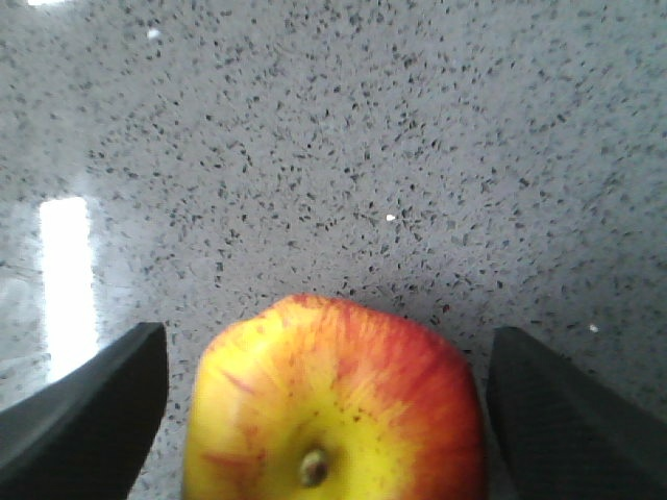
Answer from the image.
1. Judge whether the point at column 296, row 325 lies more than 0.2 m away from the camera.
Nope
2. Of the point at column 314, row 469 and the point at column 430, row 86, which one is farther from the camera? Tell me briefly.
The point at column 430, row 86.
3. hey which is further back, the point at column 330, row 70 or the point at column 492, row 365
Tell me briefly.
The point at column 330, row 70 sits farther back.
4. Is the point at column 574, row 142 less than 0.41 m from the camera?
Yep
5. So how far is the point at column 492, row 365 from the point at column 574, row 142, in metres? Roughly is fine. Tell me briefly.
They're about 0.09 m apart.
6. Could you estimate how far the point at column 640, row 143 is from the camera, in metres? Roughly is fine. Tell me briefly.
Maybe 0.17 m.
